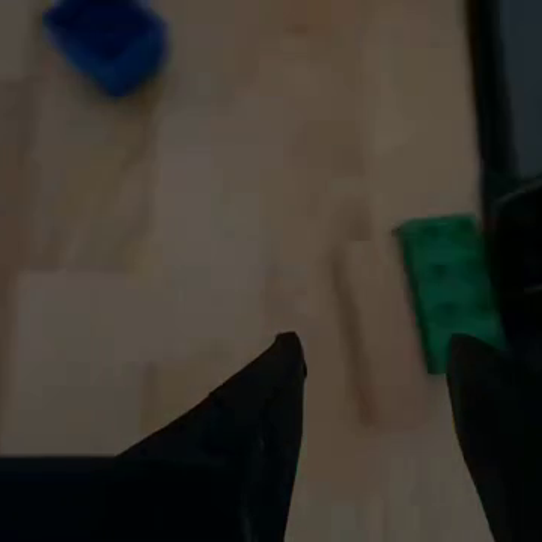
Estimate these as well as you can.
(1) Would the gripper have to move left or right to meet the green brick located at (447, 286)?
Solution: right
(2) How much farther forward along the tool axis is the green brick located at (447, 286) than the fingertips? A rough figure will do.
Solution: 9cm
